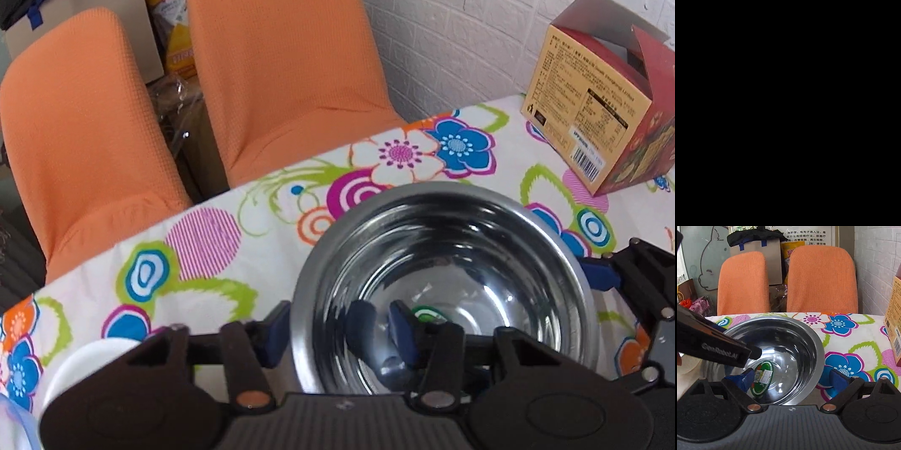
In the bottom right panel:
(1) Between the table seen at (870, 346) and the green label seen at (762, 378), which is at greater depth?
Solution: table
(2) Check whether the distance from the camera to the spot at (701, 313) is below 62 inches.
Solution: yes
(3) Depth check: which is nearer the camera, the spot at (863, 386) or the spot at (900, 364)?
Solution: spot at (863, 386)
(4) Give me the range from the camera to the spot at (792, 300). Use inches. Leave out the unit.
Solution: 25.8
(5) need distance the table seen at (870, 346) to the green label seen at (762, 378)
Use inches. Leave out the unit.
Solution: 6.9
